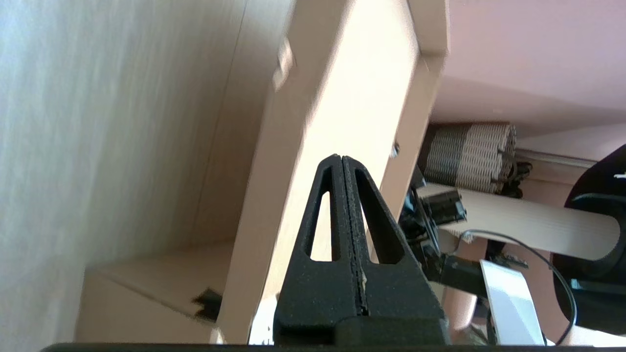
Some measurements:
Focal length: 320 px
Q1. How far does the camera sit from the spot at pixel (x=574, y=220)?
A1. 87.7 cm.

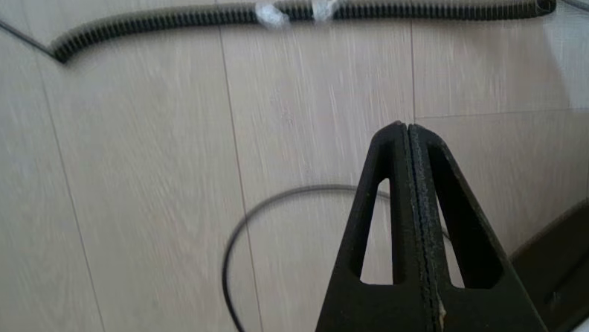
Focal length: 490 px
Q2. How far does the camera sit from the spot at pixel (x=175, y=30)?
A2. 36.8 cm.

